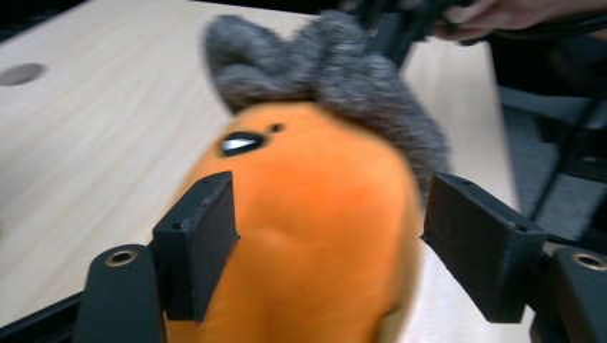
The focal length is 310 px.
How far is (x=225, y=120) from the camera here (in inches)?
11.66

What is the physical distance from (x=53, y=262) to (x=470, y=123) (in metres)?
0.35

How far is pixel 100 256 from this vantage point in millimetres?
63

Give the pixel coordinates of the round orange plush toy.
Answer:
(308, 235)

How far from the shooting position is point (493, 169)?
25.6cm

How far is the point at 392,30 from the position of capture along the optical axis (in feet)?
0.43

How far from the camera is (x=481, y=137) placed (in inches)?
11.06

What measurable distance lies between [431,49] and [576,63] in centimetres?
15.6

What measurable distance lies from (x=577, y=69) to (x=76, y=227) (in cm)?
41.7

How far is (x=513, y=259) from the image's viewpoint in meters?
0.07

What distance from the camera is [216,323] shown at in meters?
0.10

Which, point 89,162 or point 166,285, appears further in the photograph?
point 89,162

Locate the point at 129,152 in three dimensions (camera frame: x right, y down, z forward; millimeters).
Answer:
(-151, -17, 269)

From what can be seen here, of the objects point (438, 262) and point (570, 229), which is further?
point (570, 229)

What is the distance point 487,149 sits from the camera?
271mm

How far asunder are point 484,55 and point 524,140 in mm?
1090

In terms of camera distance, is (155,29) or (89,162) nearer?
(89,162)

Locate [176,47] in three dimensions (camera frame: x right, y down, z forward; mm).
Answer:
(-161, -157, 392)
